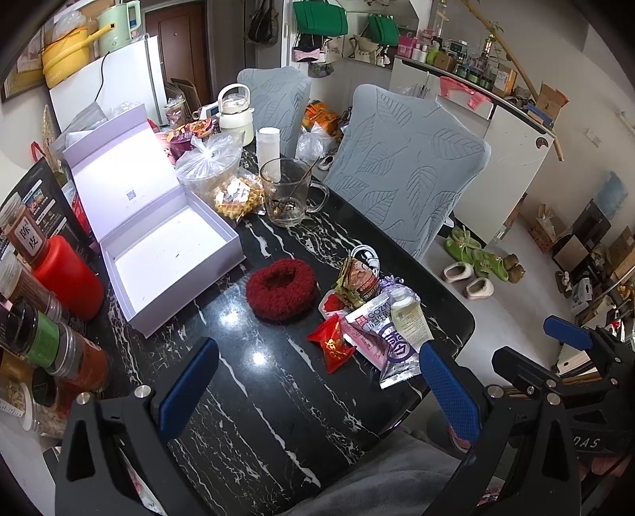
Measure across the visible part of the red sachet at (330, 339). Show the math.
True size ≈ 6.1 cm
Opposite edges: (321, 323), (344, 363)
Size in the image = √((344 − 321)² + (363 − 323)²) = 46 px
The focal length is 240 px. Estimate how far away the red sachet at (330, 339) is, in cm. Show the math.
Depth = focal length × true size / size in the image = 240 × 6.1 / 46 = 31.8 cm
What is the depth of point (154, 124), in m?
0.613
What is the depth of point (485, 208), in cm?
132.5
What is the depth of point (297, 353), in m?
0.323
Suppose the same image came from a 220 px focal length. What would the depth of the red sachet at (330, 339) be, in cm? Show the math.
Depth = focal length × true size / size in the image = 220 × 6.1 / 46 = 29.2 cm
